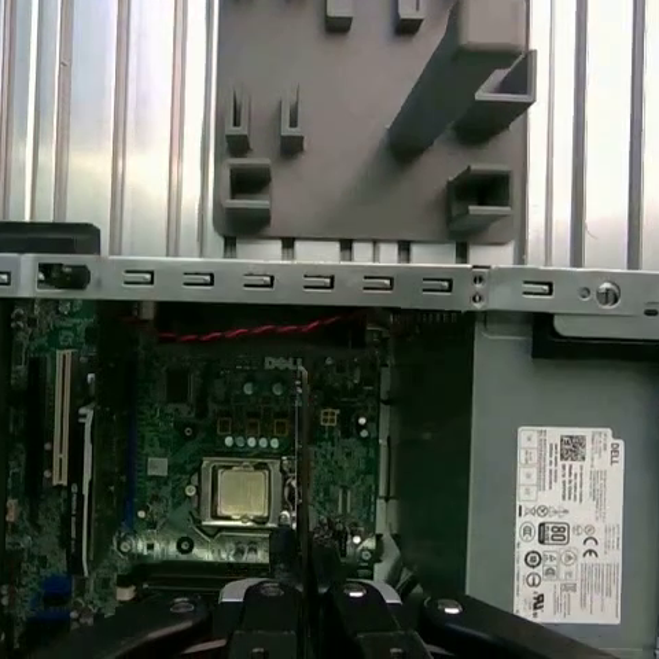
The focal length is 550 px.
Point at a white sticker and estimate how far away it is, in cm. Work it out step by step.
Pixel: (571, 525)
Endpoints: (567, 623), (570, 428)
Apparent span = sqrt((570 - 567)^2 + (623 - 428)^2) = 195 px
Real span ≈ 7.7 cm
Distance = focal length * real span / apparent span = 550 * 7.7 / 195 = 21.7 cm
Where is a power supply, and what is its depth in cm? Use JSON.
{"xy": [496, 413], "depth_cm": 21.4}
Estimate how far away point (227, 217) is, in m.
0.35
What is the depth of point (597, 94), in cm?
36.9
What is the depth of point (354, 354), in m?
0.36
